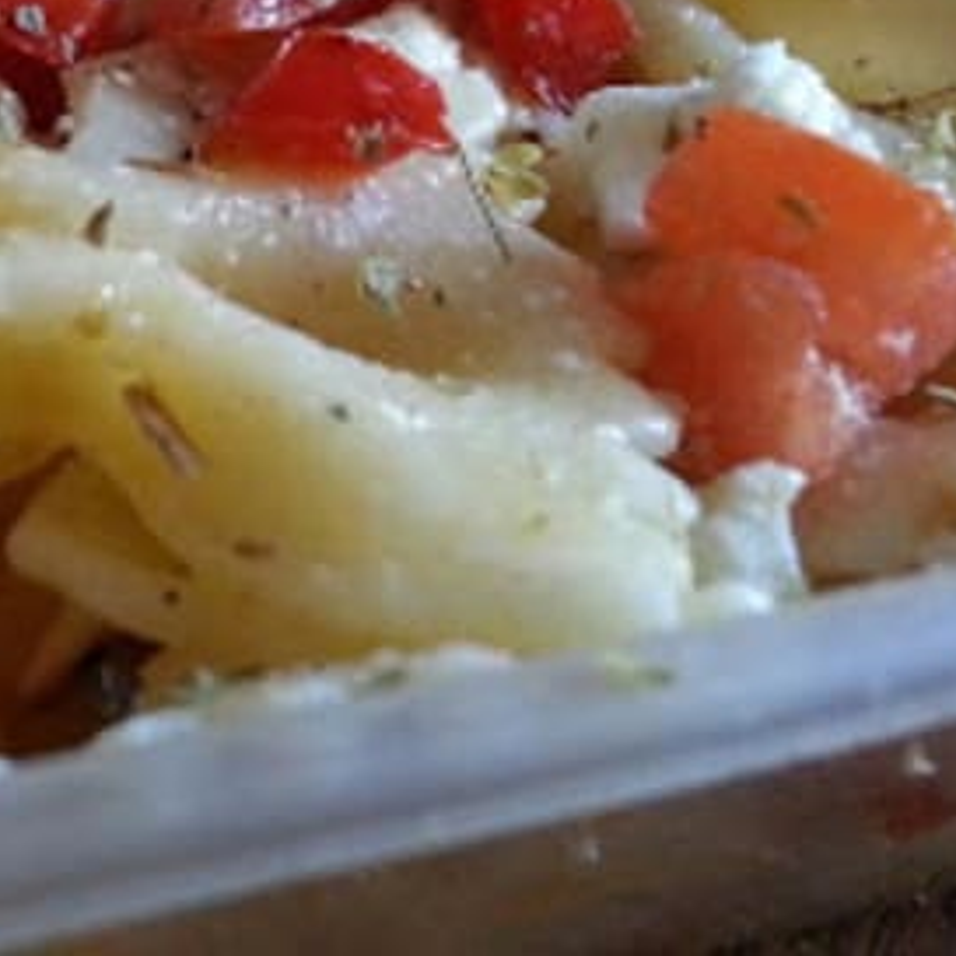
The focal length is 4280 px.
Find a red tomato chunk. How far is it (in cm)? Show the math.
Location: (793, 292)
Edge pixels: (649, 383), (936, 197)
Size in pixels = sqrt((936 - 649)^2 + (383 - 197)^2) = 342 px
Physical size ≈ 1.7 cm
Distance = focal length * physical size / size in pixels = 4280 * 1.7 / 342 = 21.3 cm
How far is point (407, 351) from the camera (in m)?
0.208
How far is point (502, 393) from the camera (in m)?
0.203
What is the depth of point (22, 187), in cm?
21.2
